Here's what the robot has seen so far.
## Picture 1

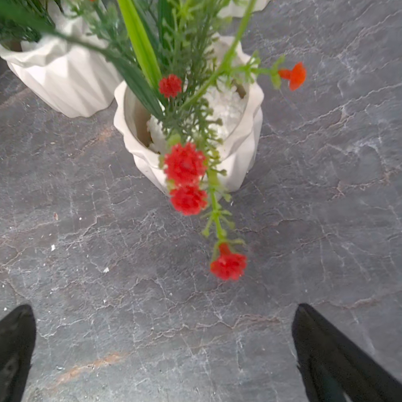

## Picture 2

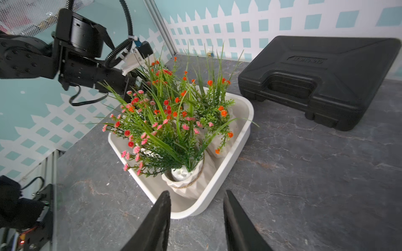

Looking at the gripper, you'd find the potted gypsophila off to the left in this shot.
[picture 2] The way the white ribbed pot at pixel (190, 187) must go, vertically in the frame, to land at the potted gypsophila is up.
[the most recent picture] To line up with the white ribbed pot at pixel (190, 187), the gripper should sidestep left.
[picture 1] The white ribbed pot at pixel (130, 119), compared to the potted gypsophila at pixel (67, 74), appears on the right side in the image.
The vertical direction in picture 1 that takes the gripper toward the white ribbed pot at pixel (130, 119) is up.
